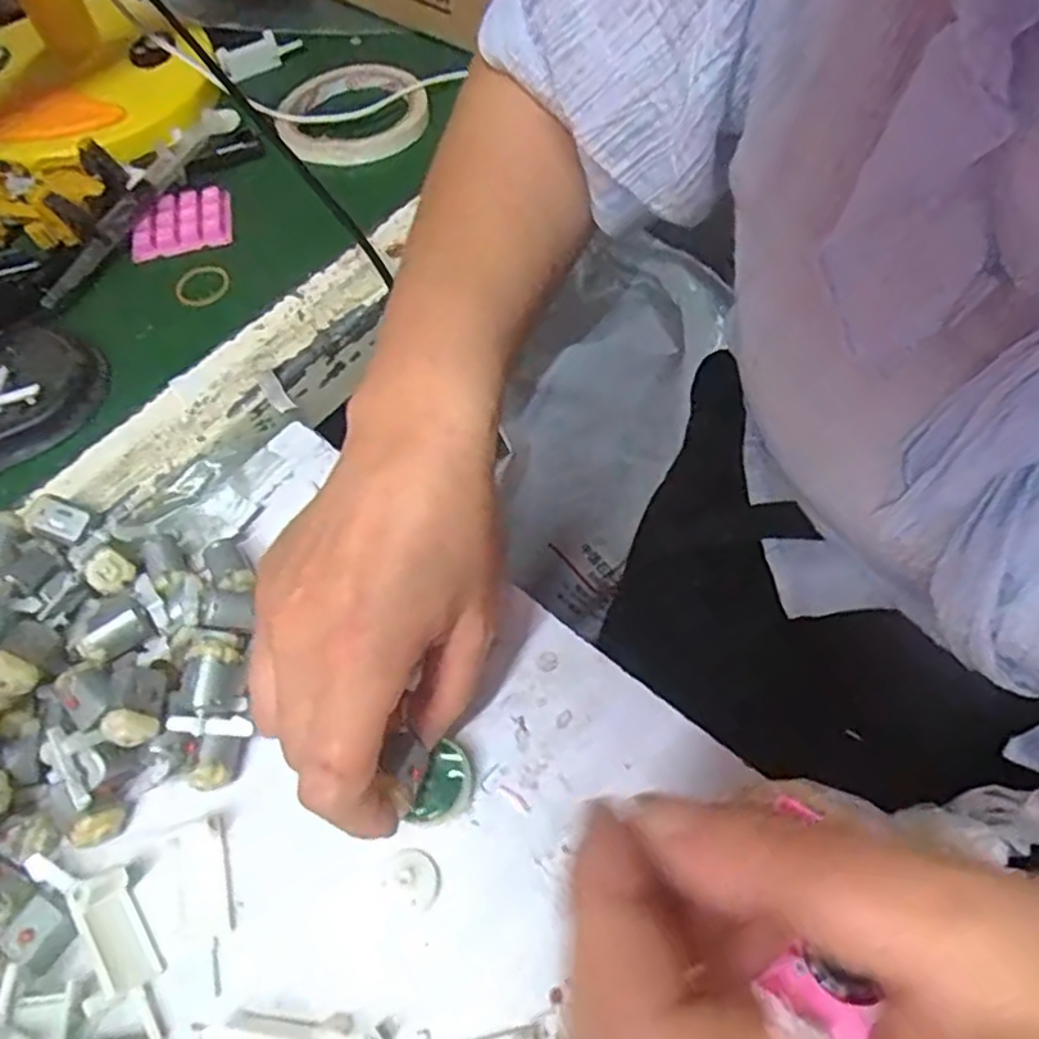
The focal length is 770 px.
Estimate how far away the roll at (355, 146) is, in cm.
51.6
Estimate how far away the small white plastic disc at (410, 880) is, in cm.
28.5
